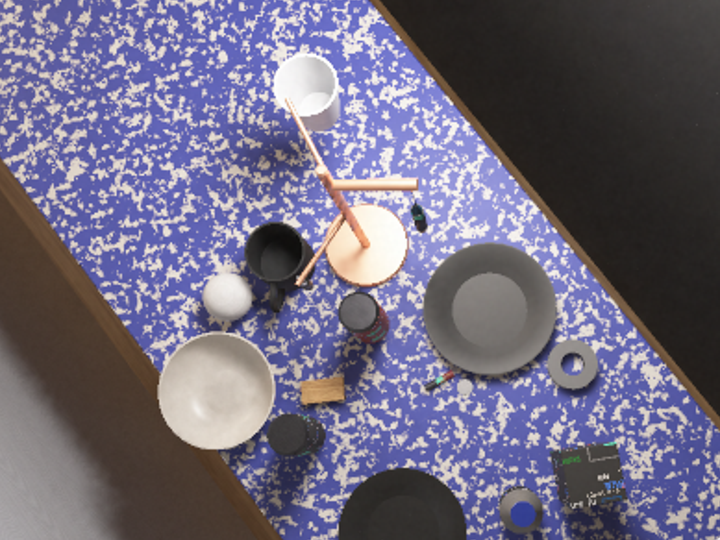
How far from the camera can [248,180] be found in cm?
142.7

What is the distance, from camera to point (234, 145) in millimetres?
1440

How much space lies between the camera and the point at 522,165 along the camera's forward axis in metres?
2.267

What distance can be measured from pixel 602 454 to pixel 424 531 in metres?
0.315

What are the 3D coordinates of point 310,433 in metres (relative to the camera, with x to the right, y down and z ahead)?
(-0.063, 0.205, 1.228)

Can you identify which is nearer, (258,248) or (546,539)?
(546,539)

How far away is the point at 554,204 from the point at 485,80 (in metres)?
0.360

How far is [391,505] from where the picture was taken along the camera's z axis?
4.314ft

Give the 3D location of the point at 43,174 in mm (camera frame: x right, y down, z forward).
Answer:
(-452, -135, 1468)

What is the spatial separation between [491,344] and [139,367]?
1265mm

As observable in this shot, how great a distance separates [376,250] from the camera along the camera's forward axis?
1371 mm

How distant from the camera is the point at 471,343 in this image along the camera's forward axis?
134.0 cm

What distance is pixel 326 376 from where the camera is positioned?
1.362 m

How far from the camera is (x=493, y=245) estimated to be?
4.405 ft

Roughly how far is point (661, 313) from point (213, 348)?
106.5 centimetres
